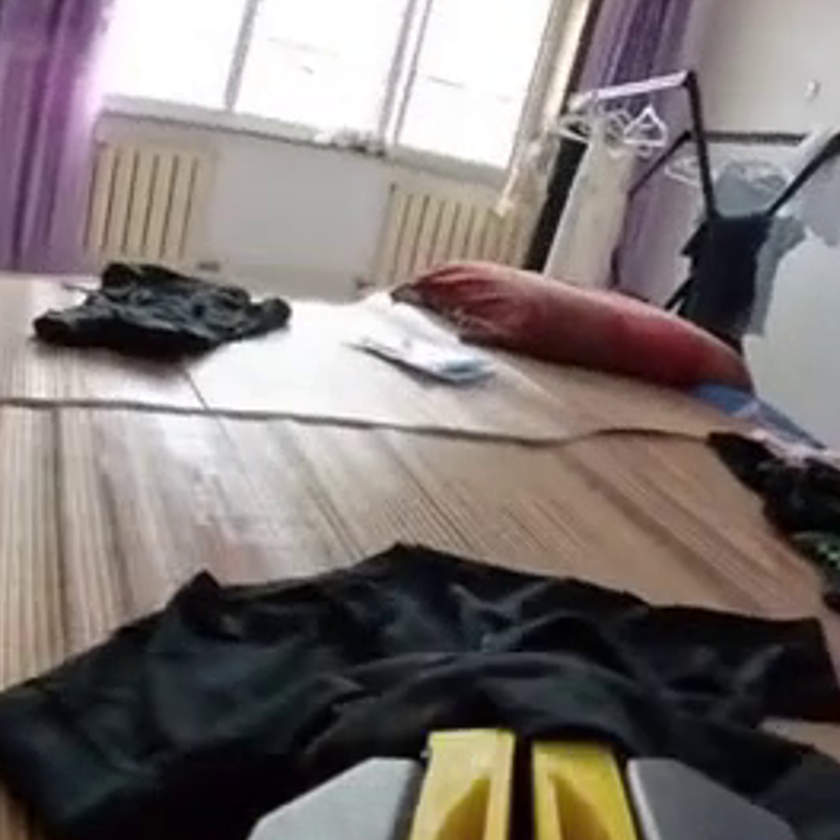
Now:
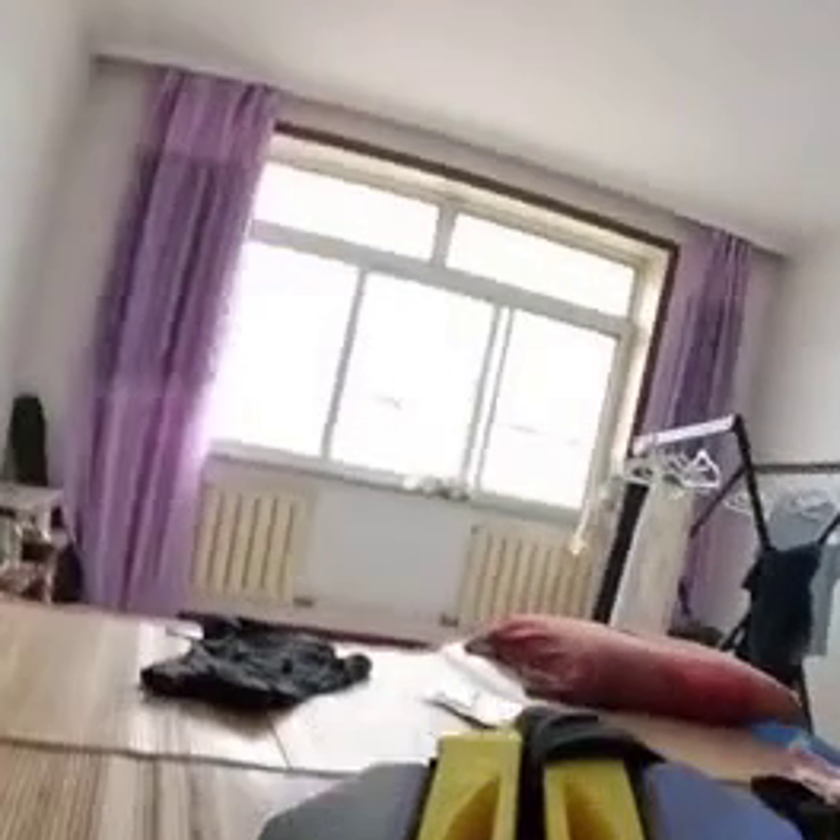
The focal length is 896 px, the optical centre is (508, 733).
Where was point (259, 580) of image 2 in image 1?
[159, 239]
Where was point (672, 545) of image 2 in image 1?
[609, 205]
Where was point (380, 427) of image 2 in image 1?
[290, 79]
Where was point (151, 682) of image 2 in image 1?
[45, 331]
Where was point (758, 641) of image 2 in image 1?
[698, 309]
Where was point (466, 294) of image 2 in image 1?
out of view
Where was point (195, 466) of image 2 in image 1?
[87, 123]
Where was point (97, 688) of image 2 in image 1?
out of view
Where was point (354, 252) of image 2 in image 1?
out of view
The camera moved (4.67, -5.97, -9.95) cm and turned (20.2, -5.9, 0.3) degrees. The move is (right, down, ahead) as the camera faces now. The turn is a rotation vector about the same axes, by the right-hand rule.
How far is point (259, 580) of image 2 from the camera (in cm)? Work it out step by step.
Match in image 1: (159, 239)
Lens distortion: too large to triangulate
Depth by eye ≈ 455.1 cm
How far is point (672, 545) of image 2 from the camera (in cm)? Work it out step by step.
Match in image 1: (609, 205)
Lens distortion: too large to triangulate
Depth by eye ≈ 387.4 cm
